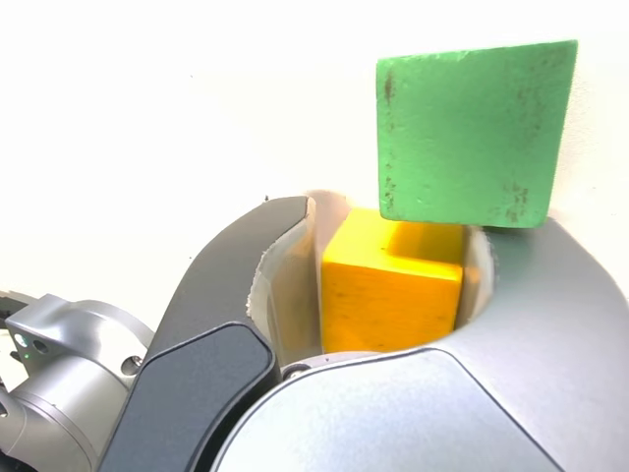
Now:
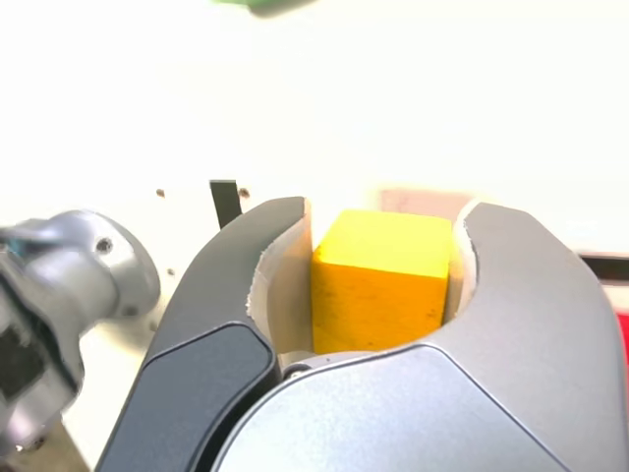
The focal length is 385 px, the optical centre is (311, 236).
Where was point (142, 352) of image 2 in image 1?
hidden
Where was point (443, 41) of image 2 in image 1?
out of view
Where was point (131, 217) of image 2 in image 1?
hidden
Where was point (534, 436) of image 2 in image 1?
on the gripper
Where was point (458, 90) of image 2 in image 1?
out of view
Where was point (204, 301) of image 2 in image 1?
on the gripper
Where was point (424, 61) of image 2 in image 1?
out of view
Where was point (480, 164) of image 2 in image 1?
out of view
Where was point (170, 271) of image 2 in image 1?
hidden
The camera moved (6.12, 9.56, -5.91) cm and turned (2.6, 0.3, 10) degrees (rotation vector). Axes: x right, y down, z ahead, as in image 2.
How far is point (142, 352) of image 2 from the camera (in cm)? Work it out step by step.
Match in image 1: hidden, so can't triangulate
Depth ≈ 35.6 cm
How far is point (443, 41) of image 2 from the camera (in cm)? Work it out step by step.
Match in image 1: out of view, so can't triangulate
Depth ≈ 17.9 cm
